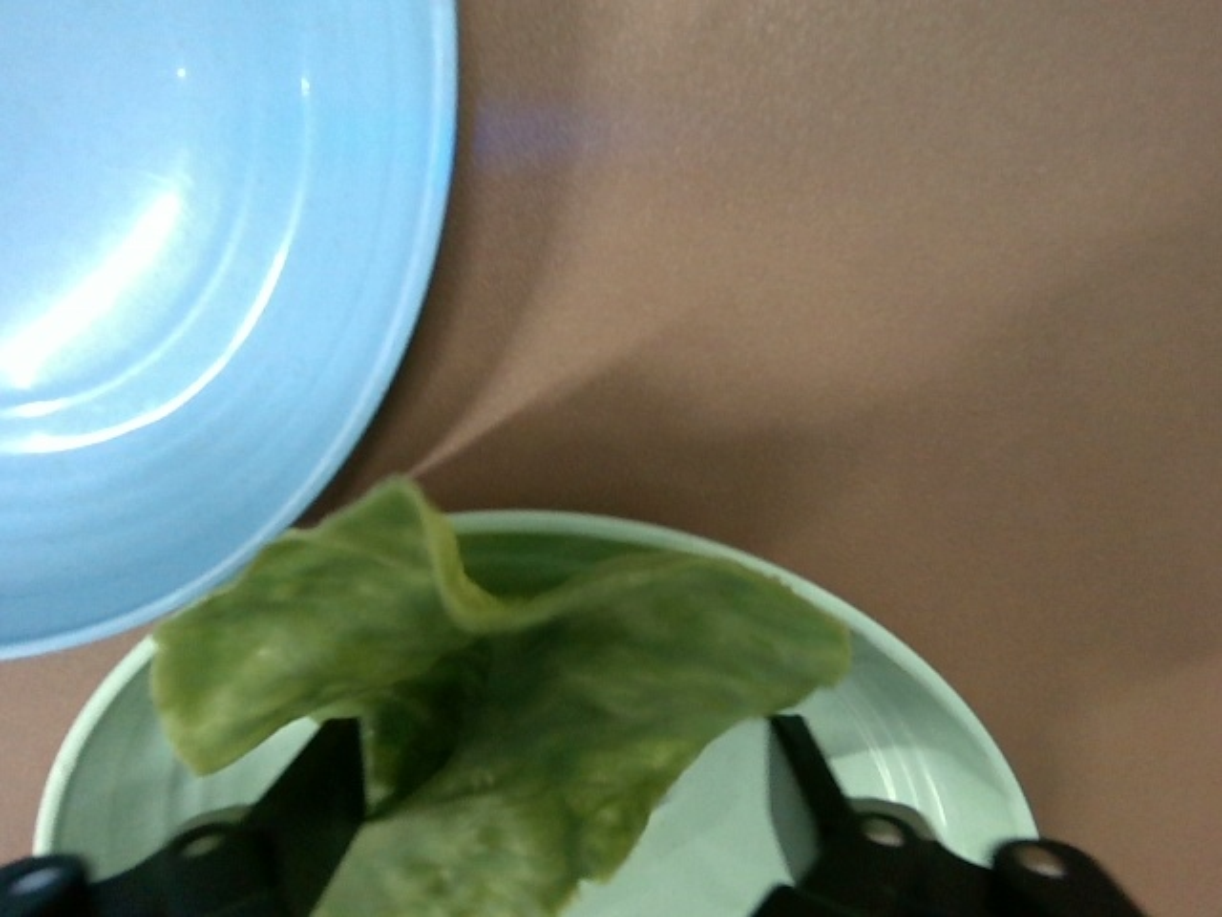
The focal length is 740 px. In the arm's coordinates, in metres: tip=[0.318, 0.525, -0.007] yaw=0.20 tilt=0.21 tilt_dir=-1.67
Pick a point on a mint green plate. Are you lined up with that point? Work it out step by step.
Mint green plate: pixel (898, 736)
Where the gripper would land: (566, 730)
Offset right in the image ~ 0.065 m
Offset up in the image ~ 0.017 m
Image right, in the arm's axes = (cos(yaw), sin(yaw)) = (cos(0.20), sin(0.20)) = (0.980, 0.199)
Image up, in the arm's axes = (-sin(yaw), cos(yaw)) = (-0.199, 0.980)
Move = offset right * image right + offset up * image up = 0.065 * (0.980, 0.199) + 0.017 * (-0.199, 0.980) = (0.060, 0.030) m
New position = tip + move = (0.318, 0.525) + (0.060, 0.030) = (0.378, 0.555) m
Length of the move = sqrt(0.060**2 + 0.030**2) = 0.067 m
Lined up (within 0.02 m)? 0.067 >= 0.02, so no
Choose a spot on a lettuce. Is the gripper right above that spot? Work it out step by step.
Lettuce: pixel (501, 717)
Where the gripper would land: (566, 730)
Offset right in the image ~ -0.007 m
Offset up in the image ~ 0.027 m
Image right, in the arm's axes = (cos(yaw), sin(yaw)) = (cos(0.20), sin(0.20)) = (0.980, 0.199)
Image up, in the arm's axes = (-sin(yaw), cos(yaw)) = (-0.199, 0.980)
Move = offset right * image right + offset up * image up = -0.007 * (0.980, 0.199) + 0.027 * (-0.199, 0.980) = (-0.012, 0.025) m
New position = tip + move = (0.318, 0.525) + (-0.012, 0.025) = (0.306, 0.550) m
Length of the move = sqrt((-0.012)**2 + 0.025**2) = 0.028 m
Lined up (within 0.02 m)? 0.028 >= 0.02, so no
